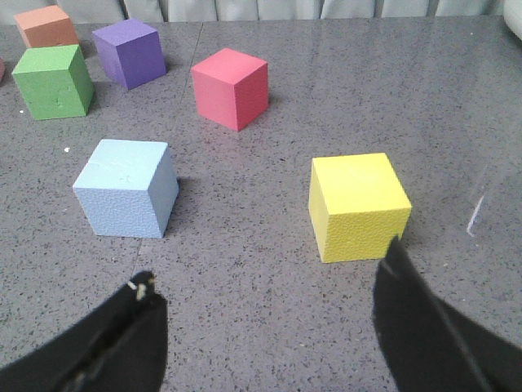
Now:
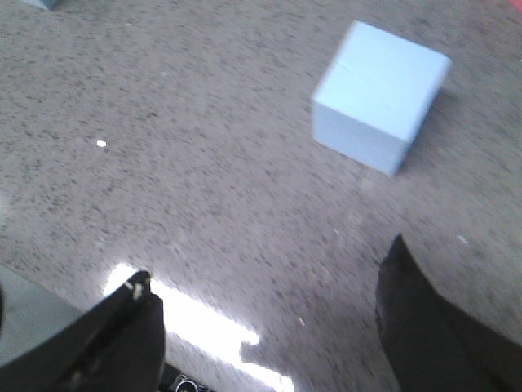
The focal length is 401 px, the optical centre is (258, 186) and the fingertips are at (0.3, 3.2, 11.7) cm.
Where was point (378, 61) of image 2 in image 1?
[119, 155]
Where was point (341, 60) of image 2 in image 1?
[90, 161]
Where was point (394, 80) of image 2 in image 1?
[132, 162]
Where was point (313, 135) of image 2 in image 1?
[93, 232]
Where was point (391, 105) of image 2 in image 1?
[133, 175]
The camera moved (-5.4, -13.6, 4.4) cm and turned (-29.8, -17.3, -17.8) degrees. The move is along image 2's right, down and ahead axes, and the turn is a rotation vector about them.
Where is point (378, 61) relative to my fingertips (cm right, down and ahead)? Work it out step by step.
Match in image 1: (119, 155)
Lens distortion: small
Corrected for the turn = (119, 155) rotated by (29.8, 17.3, 17.8) degrees = (285, -107)
Parallax in y = -107 − 61 = -168 px
Pixels from centre = -107 − 186 = -293 px
Depth = (focal length × move down − pixels from centre × move ahead) ÷ parallax = (401 × (-13.6) − (-293) × 4.4) ÷ (-168) = (-5453.6 − (-1289.2)) ÷ (-168) = -4164.4 ÷ (-168) = 24.8 cm
Right of the camera = (x − centre x) × depth ÷ focal length = (378 − 258) × 24.8 ÷ 401 = 7.4 cm
Down from the camera = (y − centre y) × depth ÷ focal length = (61 − 186) × 24.8 ÷ 401 = -7.7 cm
From the fingertips = (right, down, depth) − fingertips = (7.4, -7.7, 24.8) − (0.3, 3.2, 11.7) = (7.1, -10.9, 13.1) cm
Between the fingers? no
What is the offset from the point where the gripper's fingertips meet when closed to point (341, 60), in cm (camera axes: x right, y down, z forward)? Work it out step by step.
Match in image 1: (90, 161)
Lens distortion: small
Corrected for the turn = (90, 161) rotated by (29.8, 17.3, 17.8) degrees = (253, -106)
Parallax in y = -106 − 60 = -166 px
Pixels from centre = -106 − 186 = -292 px
Depth = (focal length × move down − pixels from centre × move ahead) ÷ parallax = (401 × (-13.6) − (-292) × 4.4) ÷ (-166) = (-5453.6 − (-1284.8)) ÷ (-166) = -4168.8 ÷ (-166) = 25.1 cm
Right of the camera = (x − centre x) × depth ÷ focal length = (341 − 258) × 25.1 ÷ 401 = 5.2 cm
Down from the camera = (y − centre y) × depth ÷ focal length = (60 − 186) × 25.1 ÷ 401 = -7.9 cm
From the fingertips = (right, down, depth) − fingertips = (5.2, -7.9, 25.1) − (0.3, 3.2, 11.7) = (4.9, -11.1, 13.4) cm
Between the fingers? no
